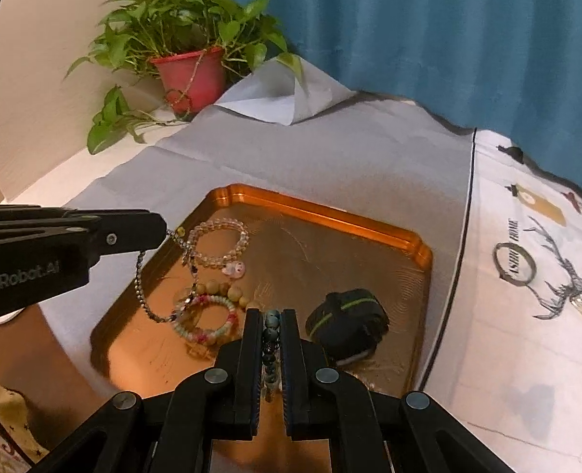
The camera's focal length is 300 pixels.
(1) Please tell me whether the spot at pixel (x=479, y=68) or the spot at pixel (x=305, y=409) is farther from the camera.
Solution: spot at pixel (x=479, y=68)
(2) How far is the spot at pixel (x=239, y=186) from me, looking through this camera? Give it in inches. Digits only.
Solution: 13.5
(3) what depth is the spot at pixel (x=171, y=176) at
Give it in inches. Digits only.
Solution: 15.5
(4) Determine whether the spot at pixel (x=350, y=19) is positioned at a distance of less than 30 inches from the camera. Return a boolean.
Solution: True
